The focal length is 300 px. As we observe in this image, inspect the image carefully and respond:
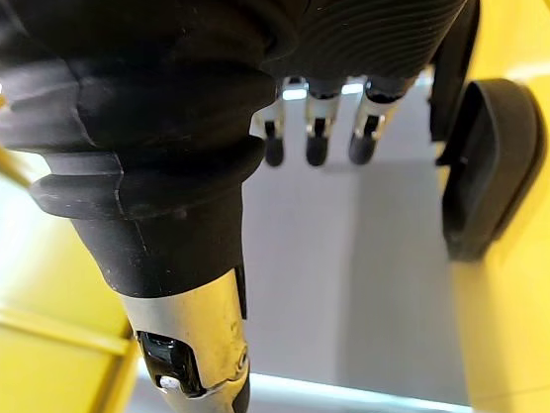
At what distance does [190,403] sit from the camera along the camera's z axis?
0.302ft

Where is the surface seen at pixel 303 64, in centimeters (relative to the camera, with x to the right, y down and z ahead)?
(0.9, -4.5, 9.7)

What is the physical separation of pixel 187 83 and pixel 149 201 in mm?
25

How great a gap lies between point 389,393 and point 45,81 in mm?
957

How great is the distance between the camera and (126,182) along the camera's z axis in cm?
6.3

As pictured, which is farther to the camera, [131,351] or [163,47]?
[131,351]

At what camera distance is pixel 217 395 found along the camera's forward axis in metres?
0.093

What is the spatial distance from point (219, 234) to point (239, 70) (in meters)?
0.039

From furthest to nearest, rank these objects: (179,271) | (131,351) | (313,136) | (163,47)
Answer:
(131,351) > (313,136) > (179,271) > (163,47)

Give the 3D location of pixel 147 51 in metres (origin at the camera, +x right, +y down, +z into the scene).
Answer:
(-0.022, -0.027, 0.054)

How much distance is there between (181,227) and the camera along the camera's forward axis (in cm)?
7.2

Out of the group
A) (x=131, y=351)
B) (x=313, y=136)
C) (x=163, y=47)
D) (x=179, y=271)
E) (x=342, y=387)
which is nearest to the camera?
(x=163, y=47)

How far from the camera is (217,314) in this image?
0.086 metres

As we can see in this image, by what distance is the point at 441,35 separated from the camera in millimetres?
88

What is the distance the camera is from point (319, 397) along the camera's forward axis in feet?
2.706

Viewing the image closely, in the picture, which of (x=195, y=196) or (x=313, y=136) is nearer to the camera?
(x=195, y=196)

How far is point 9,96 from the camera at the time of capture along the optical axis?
6.1 cm

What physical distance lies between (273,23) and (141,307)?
0.078 m

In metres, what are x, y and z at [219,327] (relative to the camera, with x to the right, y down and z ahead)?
(-0.016, 0.035, 0.087)

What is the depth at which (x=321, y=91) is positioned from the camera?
140 mm

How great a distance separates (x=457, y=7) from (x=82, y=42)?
9.1 cm

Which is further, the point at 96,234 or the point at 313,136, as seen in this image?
the point at 313,136

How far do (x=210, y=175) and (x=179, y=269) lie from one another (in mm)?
28
